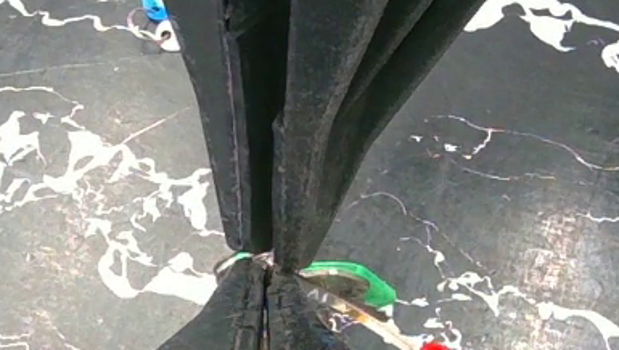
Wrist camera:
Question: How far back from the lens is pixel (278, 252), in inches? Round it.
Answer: Depth: 5 inches.

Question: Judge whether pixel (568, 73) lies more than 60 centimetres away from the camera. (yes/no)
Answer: No.

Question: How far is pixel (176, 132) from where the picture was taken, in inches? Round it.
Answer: Approximately 11 inches.

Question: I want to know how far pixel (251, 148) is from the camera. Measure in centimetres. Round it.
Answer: That's 12 centimetres.

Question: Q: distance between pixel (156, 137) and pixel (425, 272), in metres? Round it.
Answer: Approximately 0.12 metres.

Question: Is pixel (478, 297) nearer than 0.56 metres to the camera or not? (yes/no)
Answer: Yes.

